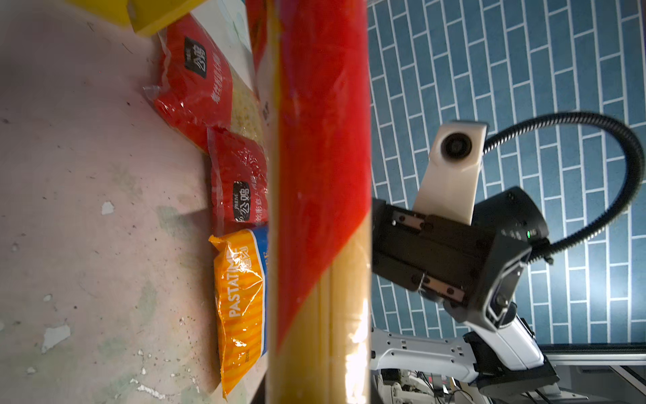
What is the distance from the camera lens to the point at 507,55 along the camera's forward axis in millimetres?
566

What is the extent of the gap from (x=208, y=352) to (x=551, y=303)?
87.9cm

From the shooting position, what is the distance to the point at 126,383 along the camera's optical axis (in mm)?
189

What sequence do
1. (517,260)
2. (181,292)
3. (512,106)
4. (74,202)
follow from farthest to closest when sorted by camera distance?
(512,106)
(181,292)
(74,202)
(517,260)

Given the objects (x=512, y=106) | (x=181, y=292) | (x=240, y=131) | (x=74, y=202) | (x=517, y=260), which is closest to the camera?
(x=517, y=260)

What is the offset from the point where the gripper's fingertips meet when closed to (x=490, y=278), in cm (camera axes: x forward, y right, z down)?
(6.3, 12.3, -1.3)

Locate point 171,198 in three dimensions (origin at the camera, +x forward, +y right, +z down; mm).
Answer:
(258, -163, -24)

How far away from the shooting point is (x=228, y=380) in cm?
26.7

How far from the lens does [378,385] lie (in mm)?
708

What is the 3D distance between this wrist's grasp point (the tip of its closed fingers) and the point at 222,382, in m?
0.23

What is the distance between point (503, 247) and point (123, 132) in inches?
13.30

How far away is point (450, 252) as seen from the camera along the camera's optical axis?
0.604 ft

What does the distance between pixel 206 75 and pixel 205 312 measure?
0.27m

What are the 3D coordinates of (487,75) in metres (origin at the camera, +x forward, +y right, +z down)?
(0.583, 0.446, -0.350)

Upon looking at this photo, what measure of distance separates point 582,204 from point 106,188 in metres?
0.94

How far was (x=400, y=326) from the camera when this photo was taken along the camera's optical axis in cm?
77.9

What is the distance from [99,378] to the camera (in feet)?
0.57

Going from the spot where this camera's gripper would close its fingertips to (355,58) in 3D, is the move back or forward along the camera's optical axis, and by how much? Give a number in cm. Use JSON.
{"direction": "back", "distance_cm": 3.9}

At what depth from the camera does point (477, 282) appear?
165 mm

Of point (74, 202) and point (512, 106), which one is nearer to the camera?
point (74, 202)

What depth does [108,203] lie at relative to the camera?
0.20m

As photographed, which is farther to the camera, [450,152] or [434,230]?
[434,230]

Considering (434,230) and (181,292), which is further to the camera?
(181,292)

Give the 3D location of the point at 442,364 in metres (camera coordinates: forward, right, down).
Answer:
(0.399, 0.228, 0.236)

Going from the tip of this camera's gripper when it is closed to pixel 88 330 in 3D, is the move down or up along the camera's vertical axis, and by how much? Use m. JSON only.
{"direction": "down", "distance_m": 0.026}

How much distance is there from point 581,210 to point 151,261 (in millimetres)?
912

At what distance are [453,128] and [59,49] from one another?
1.034ft
